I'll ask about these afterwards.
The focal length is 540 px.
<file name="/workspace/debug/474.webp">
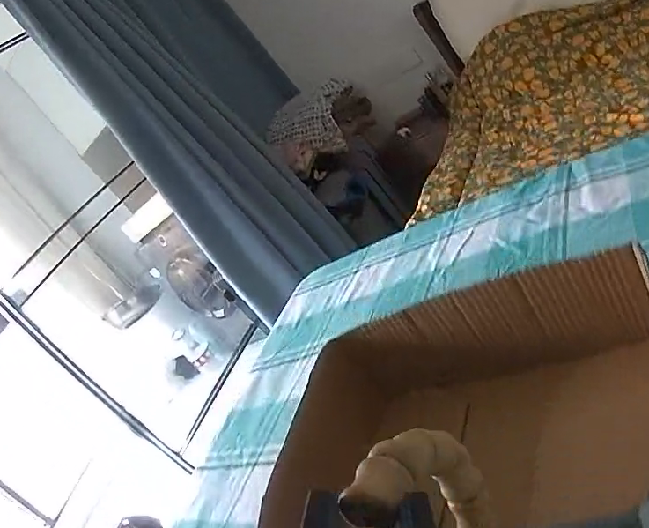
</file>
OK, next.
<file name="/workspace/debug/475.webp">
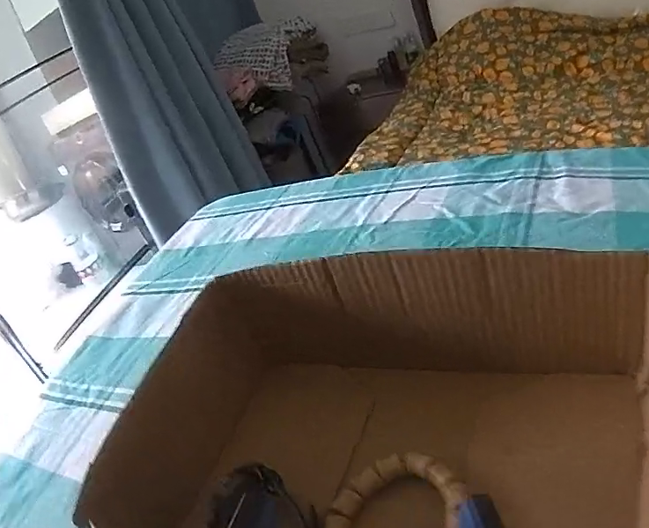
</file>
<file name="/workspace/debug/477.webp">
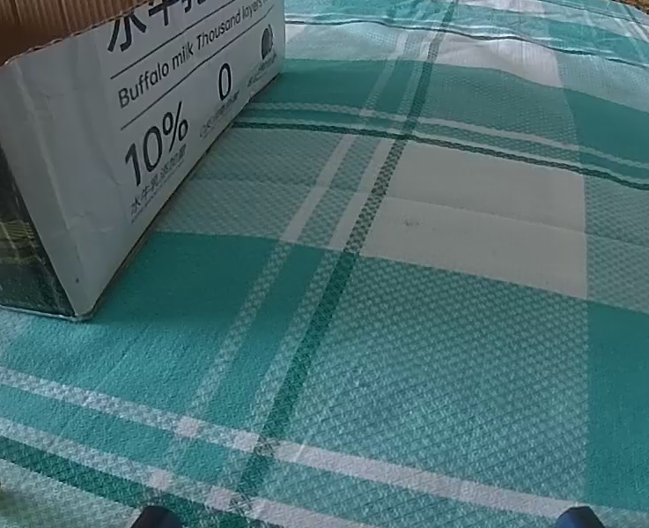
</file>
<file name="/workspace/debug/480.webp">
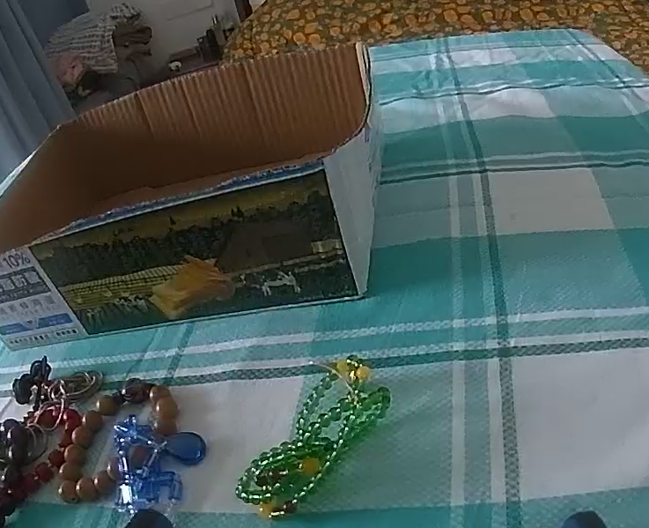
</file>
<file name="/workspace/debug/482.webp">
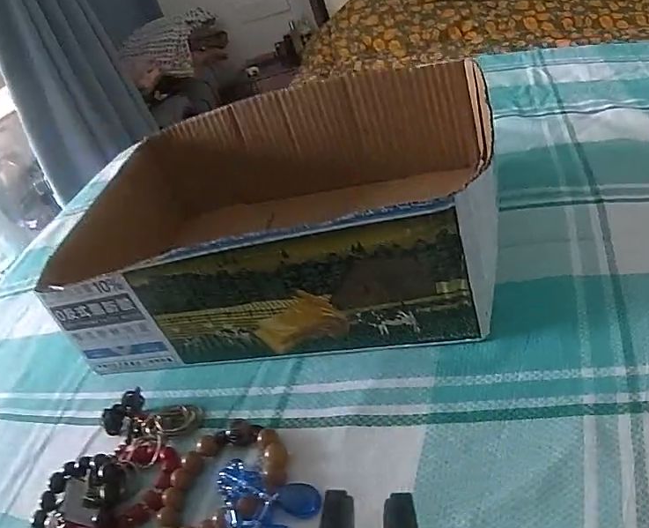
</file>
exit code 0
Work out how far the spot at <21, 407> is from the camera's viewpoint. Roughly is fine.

0.4 m

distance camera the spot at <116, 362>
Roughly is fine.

0.4 m

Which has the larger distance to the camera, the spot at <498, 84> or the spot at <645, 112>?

The spot at <498, 84>

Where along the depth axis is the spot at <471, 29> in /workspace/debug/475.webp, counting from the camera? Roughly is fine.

1.9 m

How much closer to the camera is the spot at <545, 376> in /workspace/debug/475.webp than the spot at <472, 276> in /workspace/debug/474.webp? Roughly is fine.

0.3 m

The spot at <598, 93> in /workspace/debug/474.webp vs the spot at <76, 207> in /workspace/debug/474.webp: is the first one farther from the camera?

No

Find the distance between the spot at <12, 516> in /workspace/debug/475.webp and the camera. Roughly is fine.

0.4 m

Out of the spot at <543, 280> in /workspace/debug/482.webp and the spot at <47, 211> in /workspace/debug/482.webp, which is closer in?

The spot at <543, 280> in /workspace/debug/482.webp

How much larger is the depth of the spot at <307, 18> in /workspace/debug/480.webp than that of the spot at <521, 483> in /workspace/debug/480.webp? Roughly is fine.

1.8 m

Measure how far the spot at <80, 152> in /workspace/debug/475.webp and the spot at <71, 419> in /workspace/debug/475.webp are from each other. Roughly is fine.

2.4 m

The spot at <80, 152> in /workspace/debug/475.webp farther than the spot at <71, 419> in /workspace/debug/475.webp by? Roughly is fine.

2.0 m

